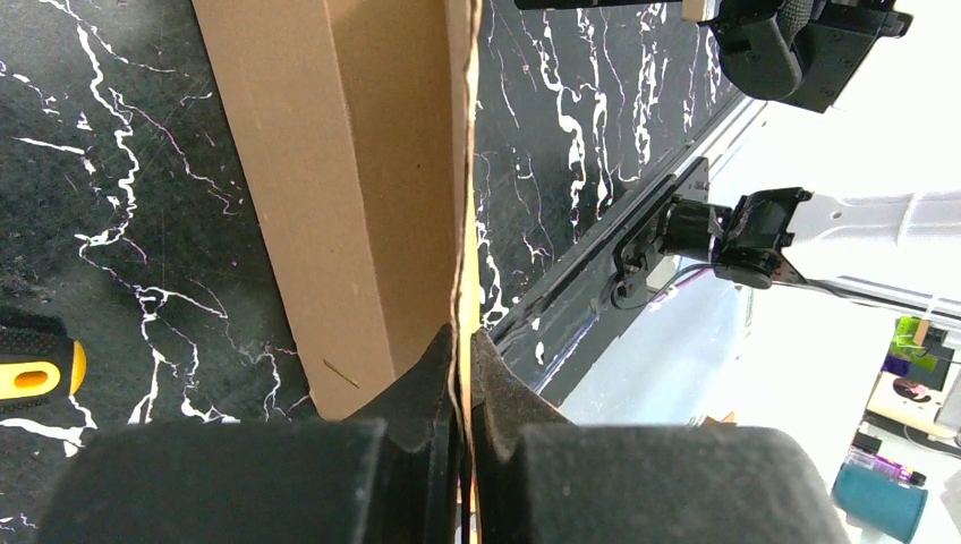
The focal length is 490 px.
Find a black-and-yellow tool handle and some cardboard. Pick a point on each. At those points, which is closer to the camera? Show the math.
Black-and-yellow tool handle: pixel (41, 356), depth ≈ 16.6 cm
Cardboard: pixel (372, 294), depth ≈ 19.3 cm
Compare the depths: 16.6 < 19.3
Answer: black-and-yellow tool handle
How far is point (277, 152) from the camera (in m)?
0.197
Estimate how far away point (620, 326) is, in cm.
54.9
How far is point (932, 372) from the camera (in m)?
2.421
